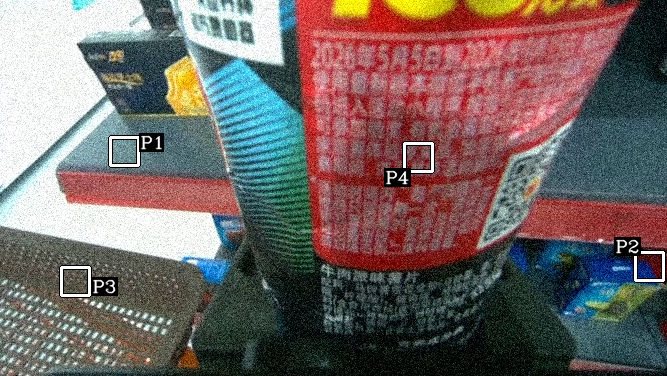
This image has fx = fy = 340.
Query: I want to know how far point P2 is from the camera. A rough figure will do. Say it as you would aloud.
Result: Five hundred seventy-six millimetres
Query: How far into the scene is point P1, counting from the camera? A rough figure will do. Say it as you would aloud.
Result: Three hundred eighty-nine millimetres
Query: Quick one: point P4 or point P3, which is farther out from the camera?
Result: Point P3
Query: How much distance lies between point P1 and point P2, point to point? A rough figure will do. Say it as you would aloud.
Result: Eight hundred millimetres
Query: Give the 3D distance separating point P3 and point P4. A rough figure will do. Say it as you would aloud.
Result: Four hundred thirty-five millimetres
